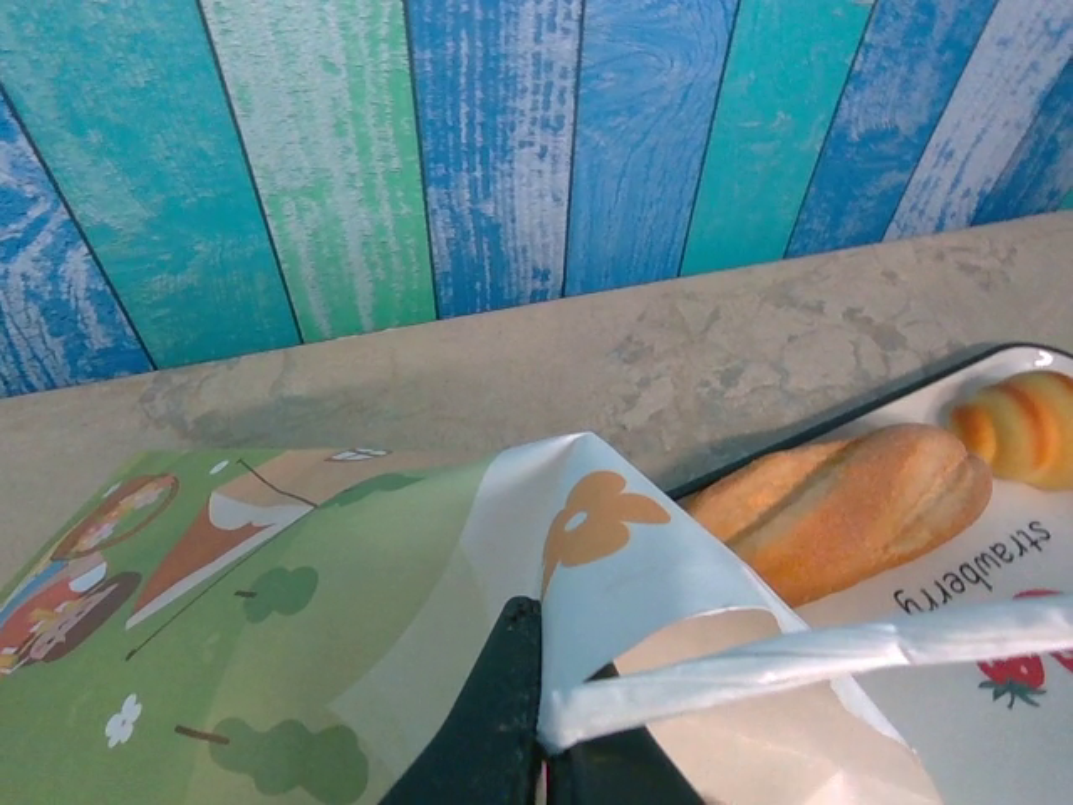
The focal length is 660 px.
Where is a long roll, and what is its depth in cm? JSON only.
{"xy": [839, 503], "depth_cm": 30.0}
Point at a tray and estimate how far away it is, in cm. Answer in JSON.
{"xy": [1015, 503], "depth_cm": 36.5}
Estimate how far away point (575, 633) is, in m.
0.078
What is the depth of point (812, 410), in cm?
40.9
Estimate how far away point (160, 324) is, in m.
0.409
